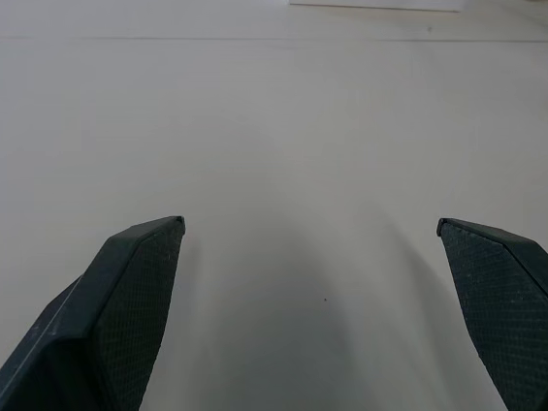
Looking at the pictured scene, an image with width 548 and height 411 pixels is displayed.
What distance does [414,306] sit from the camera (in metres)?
0.123

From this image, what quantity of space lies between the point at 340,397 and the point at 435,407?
2.6 centimetres

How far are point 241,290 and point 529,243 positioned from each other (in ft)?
0.252

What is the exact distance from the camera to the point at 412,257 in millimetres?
136

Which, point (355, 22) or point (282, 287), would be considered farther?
point (355, 22)

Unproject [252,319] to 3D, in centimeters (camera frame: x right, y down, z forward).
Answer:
(-0.6, 3.3, 11.2)

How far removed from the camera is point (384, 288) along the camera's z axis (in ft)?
0.411

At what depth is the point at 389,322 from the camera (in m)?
0.119

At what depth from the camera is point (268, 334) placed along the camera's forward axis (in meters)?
0.109

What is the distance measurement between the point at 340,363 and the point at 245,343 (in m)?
0.027

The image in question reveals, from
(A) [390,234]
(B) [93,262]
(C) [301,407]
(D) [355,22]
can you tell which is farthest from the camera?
(D) [355,22]

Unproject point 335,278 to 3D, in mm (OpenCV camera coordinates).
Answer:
(20, 24, 127)

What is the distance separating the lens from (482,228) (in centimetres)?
8.8

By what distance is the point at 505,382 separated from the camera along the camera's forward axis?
71 millimetres

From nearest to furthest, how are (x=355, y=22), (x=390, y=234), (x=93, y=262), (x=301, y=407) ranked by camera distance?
(x=93, y=262) → (x=301, y=407) → (x=390, y=234) → (x=355, y=22)

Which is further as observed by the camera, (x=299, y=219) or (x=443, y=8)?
(x=443, y=8)

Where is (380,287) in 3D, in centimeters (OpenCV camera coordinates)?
(3.5, 2.7, 12.5)

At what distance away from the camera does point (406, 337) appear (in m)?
0.116

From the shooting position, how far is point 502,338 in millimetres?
72

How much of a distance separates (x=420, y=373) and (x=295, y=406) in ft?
0.121

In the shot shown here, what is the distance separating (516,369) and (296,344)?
56mm

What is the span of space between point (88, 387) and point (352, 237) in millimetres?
97

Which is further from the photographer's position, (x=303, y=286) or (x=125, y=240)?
(x=303, y=286)
